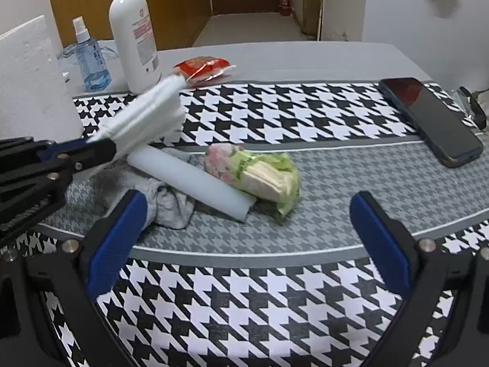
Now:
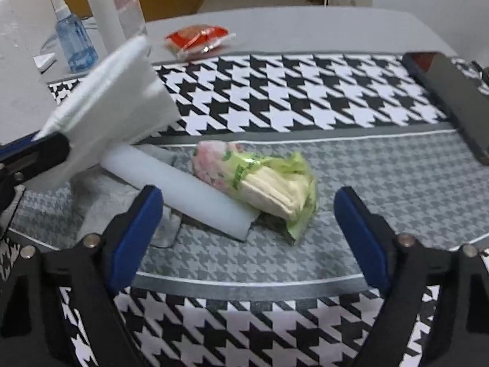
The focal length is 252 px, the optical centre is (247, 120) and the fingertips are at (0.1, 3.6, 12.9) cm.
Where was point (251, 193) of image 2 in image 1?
[250, 180]
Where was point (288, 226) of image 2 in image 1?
[278, 207]
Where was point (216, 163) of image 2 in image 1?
[224, 159]
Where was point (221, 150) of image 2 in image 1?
[228, 149]
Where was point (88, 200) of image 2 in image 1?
[113, 193]
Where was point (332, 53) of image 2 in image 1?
[317, 82]
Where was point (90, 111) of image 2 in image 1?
[135, 125]
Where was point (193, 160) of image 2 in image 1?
[205, 159]
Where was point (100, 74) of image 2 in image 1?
[147, 100]
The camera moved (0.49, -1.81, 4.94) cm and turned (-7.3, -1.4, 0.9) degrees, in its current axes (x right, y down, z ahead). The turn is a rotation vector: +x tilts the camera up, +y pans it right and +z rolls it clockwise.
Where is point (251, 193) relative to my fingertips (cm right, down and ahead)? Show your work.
In image 1: (250, 180)
Lens distortion: small
Corrected for the turn = (250, 180) rotated by (7.3, 1.4, -0.9) degrees = (257, 147)
Disparity in y = 147 - 193 = -46 px
Pixels from centre = 147 - 120 = 27 px
Depth = (focal length * move down - pixels from centre * move ahead) / disparity = (252 * (-1.81) - 27 * 4.94) / (-46) = (-456.12 - 133.38) / (-46) = -589.5 / (-46) = 12.8 cm
Right of the camera = (x - centre x) * depth / focal length = (251 - 247) * 12.8 / 252 = 0.2 cm
Down from the camera = (y - centre y) * depth / focal length = (193 - 120) * 12.8 / 252 = 3.7 cm
From the fingertips = (right, down, depth) - fingertips = (0.2, 3.7, 12.8) - (0.1, 3.6, 12.9) = (0.1, 0.1, -0.1) cm
If I closed now, would that point be between the fingertips? yes
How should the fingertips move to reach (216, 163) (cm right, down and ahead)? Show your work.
In image 1: (224, 159)
Lens distortion: small
Corrected for the turn = (224, 159) rotated by (7.3, 1.4, -0.9) degrees = (231, 127)
Disparity in y = 127 - 163 = -36 px
Pixels from centre = 127 - 120 = 7 px
Depth = (focal length * move down - pixels from centre * move ahead) / disparity = (252 * (-1.81) - 7 * 4.94) / (-36) = (-456.12 - 34.58) / (-36) = -490.7 / (-36) = 13.6 cm
Right of the camera = (x - centre x) * depth / focal length = (216 - 247) * 13.6 / 252 = -1.7 cm
Down from the camera = (y - centre y) * depth / focal length = (163 - 120) * 13.6 / 252 = 2.3 cm
From the fingertips = (right, down, depth) - fingertips = (-1.7, 2.3, 13.6) - (0.1, 3.6, 12.9) = (-1.8, -1.3, 0.7) cm
If I closed now, would that point be between the fingertips? maybe
